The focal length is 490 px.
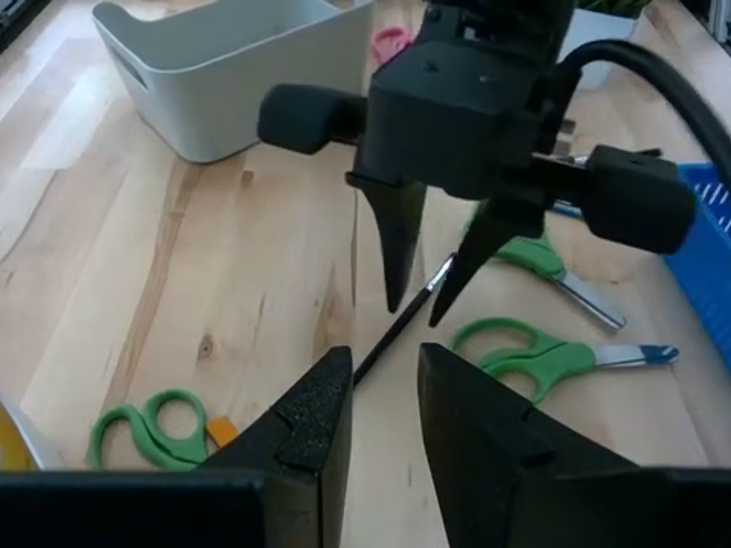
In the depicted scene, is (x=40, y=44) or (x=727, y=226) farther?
(x=40, y=44)

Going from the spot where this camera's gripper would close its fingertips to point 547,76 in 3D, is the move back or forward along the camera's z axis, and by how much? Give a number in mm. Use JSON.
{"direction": "forward", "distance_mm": 62}

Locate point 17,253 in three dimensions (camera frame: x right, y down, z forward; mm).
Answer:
(-231, -14, 313)

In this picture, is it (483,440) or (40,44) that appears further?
(40,44)

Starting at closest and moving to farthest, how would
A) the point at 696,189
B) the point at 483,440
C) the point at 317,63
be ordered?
1. the point at 483,440
2. the point at 696,189
3. the point at 317,63

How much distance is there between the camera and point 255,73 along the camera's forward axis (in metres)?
0.341

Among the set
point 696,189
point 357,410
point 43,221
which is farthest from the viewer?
point 43,221

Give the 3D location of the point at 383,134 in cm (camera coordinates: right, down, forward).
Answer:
(0.6, -4.7, 16.8)

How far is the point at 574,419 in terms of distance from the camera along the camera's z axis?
0.843 ft

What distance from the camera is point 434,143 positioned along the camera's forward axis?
0.530 feet

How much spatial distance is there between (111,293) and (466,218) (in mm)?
237

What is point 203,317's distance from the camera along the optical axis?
0.288m

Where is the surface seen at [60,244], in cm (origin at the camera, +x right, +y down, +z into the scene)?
(-20.5, -2.0, 31.9)

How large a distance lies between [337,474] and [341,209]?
0.285m

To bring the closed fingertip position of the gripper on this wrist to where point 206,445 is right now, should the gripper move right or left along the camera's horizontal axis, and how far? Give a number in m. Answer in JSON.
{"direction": "left", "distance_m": 0.083}

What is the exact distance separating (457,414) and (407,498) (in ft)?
0.564

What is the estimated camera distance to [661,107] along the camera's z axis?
17.33 inches

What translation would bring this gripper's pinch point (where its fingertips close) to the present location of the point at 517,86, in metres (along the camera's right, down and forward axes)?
(0.043, -0.079, 0.048)

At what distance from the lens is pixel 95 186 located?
1.167 feet

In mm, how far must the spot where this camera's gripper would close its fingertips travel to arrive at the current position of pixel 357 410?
155

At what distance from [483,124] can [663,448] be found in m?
0.199

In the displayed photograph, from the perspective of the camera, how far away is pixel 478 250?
230 millimetres

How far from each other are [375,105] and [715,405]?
24.1 cm

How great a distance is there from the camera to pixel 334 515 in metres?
0.072

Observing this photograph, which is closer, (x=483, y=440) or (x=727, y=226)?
(x=483, y=440)

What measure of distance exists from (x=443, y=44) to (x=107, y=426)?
236 mm

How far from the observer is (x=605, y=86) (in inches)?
18.07
